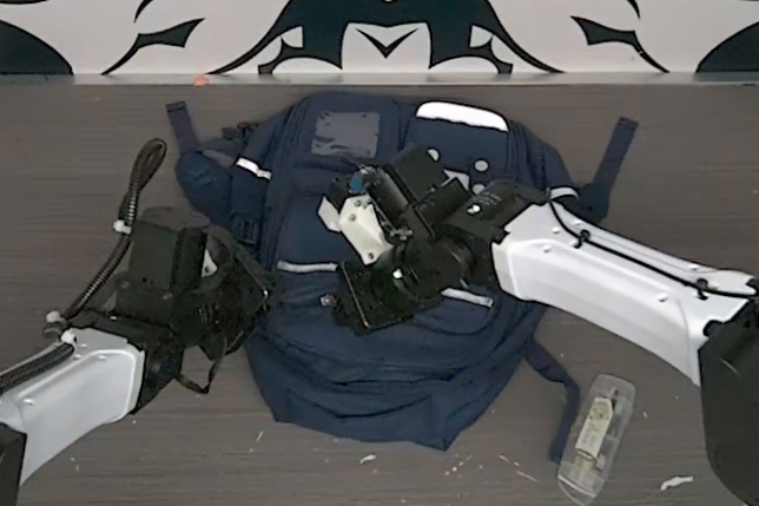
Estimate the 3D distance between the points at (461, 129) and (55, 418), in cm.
67.8
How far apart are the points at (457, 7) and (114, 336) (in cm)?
72.2
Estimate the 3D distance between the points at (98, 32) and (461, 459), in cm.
74.2
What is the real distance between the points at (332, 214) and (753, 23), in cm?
72.2
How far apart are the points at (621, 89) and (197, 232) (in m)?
0.75
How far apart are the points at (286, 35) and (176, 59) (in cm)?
16.1
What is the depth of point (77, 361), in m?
0.60
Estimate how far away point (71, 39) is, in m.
1.24
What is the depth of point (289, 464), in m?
0.90
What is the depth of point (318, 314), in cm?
91.3
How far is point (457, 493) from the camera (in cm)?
88.4
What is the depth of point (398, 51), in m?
1.26
